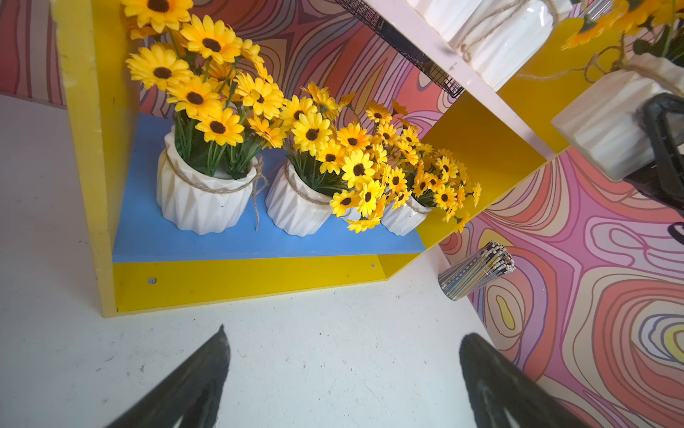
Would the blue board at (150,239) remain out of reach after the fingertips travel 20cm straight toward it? Yes
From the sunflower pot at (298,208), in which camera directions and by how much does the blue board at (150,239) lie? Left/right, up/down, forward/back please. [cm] 13.3 left, 2.9 down, 6.4 back
